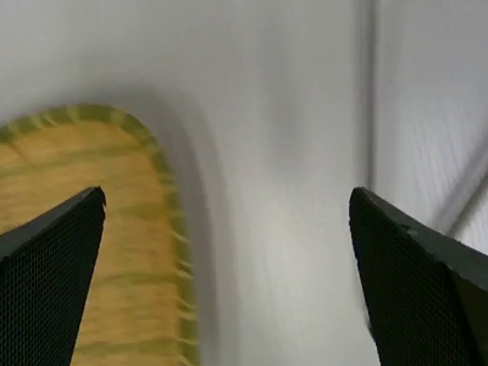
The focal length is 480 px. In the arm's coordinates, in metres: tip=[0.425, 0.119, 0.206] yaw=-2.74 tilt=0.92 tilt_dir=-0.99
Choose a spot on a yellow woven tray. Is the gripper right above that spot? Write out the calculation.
Yellow woven tray: pixel (136, 360)
Spot straight below the gripper: (285, 165)
Gap right in the picture ≈ -0.101 m
Gap up in the picture ≈ -0.135 m
Picture right, in the arm's axes = (cos(yaw), sin(yaw)) = (cos(-2.74), sin(-2.74)) = (-0.920, -0.391)
Picture up, in the arm's axes = (-sin(yaw), cos(yaw)) = (0.391, -0.920)
Move = gap right * picture right + gap up * picture up = -0.101 * (-0.920, -0.391) + (-0.135) * (0.391, -0.920) = (0.040, 0.164) m
New position = tip + move = (0.425, 0.119) + (0.040, 0.164) = (0.465, 0.283) m
Length of the move = sqrt(0.040^2 + 0.164^2) = 0.169 m
Lined up (within 0.02 m)? 0.169 >= 0.02, so no
